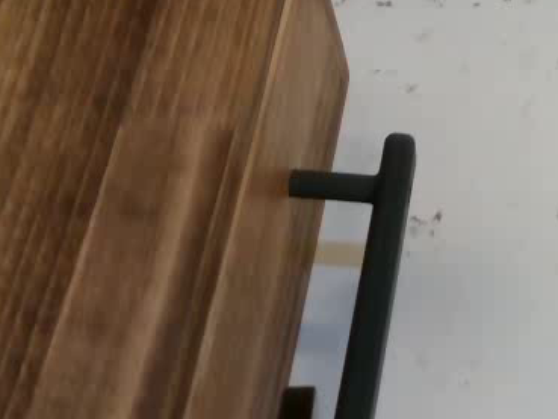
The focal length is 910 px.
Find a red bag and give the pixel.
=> red bag not found
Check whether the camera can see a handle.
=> yep
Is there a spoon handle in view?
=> nope
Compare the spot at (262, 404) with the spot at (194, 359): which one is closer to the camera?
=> the spot at (194, 359)
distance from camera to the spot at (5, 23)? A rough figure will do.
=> ~408mm
